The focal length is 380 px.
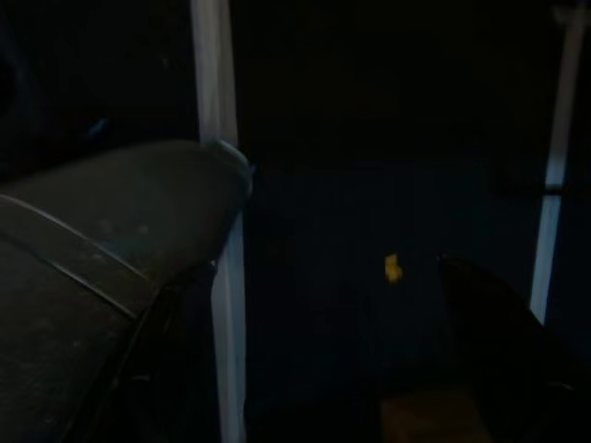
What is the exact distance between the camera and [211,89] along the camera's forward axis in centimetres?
58.7

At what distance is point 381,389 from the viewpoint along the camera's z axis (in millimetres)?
789

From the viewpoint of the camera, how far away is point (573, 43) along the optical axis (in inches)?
25.50

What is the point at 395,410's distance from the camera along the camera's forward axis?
700 mm

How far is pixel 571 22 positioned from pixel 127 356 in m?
0.835

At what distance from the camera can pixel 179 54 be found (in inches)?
22.23

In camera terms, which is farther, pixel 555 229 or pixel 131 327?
pixel 555 229

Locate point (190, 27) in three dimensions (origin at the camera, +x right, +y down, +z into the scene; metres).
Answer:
(-0.157, -0.283, 0.557)

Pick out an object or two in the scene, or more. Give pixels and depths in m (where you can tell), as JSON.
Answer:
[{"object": "small yellow scrap", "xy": [391, 267], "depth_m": 0.705}, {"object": "white strip", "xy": [216, 137]}]

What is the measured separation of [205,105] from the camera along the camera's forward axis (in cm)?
59.0

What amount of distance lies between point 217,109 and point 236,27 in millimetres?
125

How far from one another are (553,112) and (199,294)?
79.1 cm

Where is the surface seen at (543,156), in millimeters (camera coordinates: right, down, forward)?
(464, -114, 701)

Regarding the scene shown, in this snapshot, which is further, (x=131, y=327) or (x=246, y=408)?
(x=246, y=408)

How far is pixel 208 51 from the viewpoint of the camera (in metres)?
0.574

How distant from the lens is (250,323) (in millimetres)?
717

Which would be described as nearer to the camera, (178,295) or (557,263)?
(178,295)
